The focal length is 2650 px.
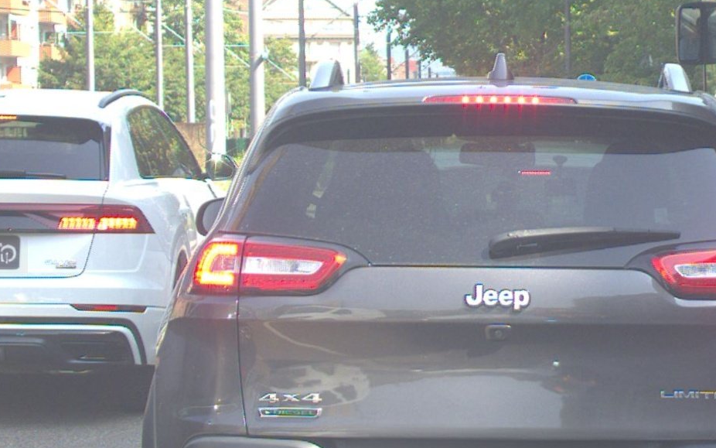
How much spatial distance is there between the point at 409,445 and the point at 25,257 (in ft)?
21.7

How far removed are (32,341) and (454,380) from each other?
6675 millimetres

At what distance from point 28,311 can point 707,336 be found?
693 centimetres

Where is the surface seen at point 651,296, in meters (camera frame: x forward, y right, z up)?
(6.32, 0.70, -0.17)

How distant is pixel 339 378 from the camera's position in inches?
250

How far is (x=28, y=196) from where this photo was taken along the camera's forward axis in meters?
12.8

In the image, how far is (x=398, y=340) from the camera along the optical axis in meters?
6.37

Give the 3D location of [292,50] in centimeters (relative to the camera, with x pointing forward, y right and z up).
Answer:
(5526, -136, 358)

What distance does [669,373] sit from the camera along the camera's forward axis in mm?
6312

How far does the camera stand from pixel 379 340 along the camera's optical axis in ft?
20.9

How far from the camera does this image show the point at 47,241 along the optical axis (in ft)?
42.3

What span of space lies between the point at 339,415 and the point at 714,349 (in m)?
0.91

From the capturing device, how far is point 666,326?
6288 millimetres

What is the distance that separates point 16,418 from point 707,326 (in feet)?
24.9

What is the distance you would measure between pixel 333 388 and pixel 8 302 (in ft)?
21.8

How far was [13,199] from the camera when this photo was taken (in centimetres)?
1288

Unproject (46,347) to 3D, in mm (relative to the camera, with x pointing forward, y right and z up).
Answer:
(12818, -1493, -584)

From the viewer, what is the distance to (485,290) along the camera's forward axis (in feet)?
20.8
